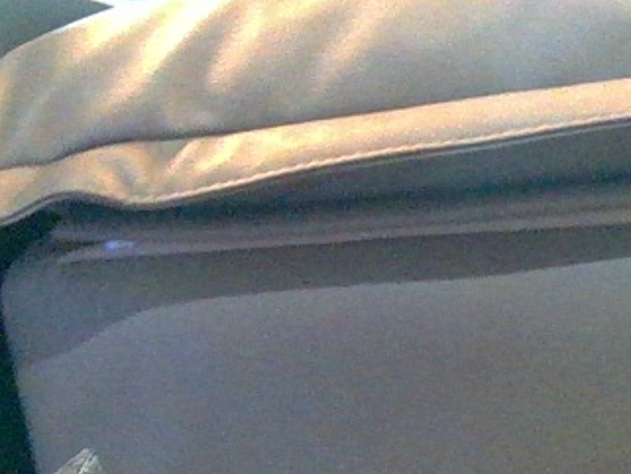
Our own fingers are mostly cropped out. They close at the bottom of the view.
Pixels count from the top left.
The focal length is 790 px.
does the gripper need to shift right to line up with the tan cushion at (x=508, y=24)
yes
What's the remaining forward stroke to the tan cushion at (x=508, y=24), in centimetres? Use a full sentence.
Measured along the approach axis, the fingertips are short of the tan cushion at (x=508, y=24) by 19.2 centimetres.
